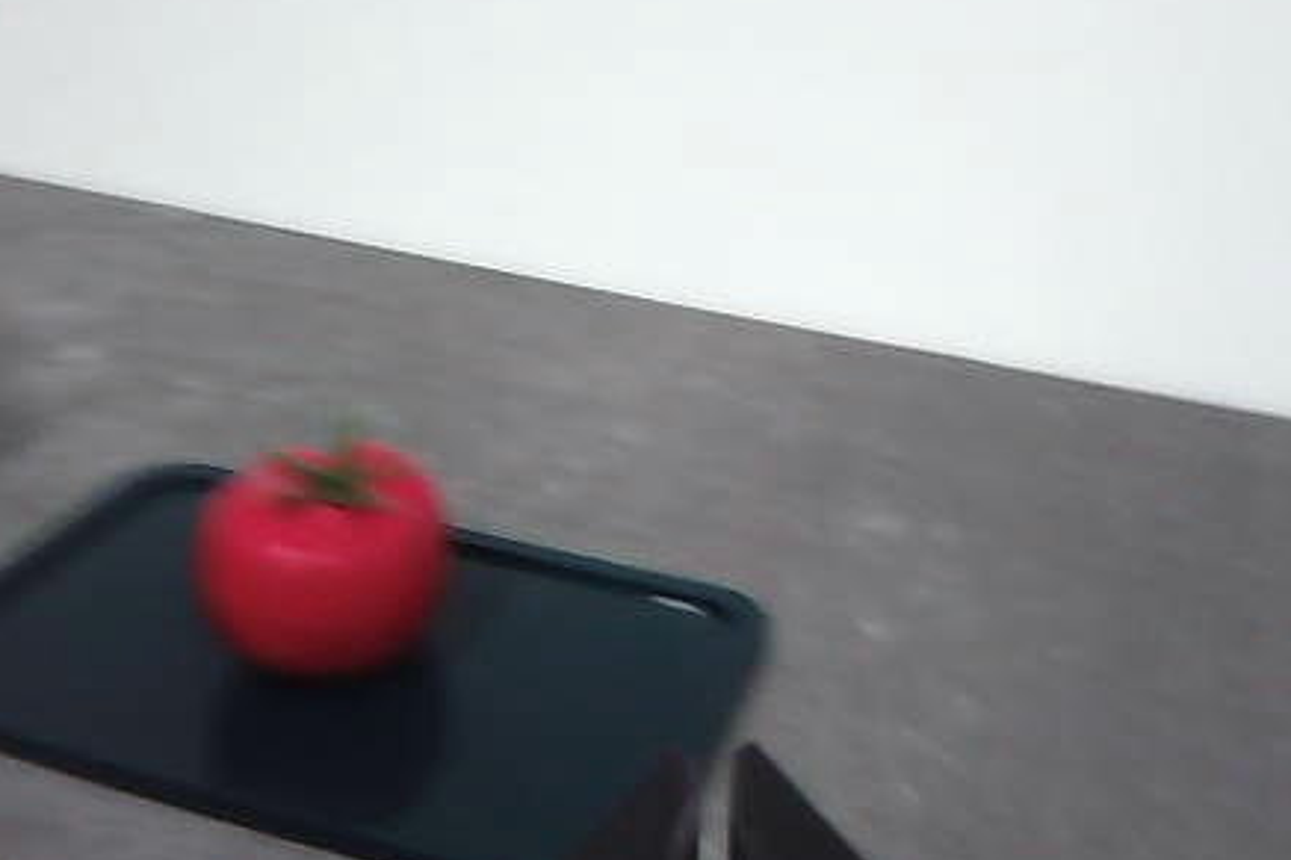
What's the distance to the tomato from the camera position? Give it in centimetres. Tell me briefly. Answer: Approximately 41.2 centimetres.
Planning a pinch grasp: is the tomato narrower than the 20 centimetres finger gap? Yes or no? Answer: yes
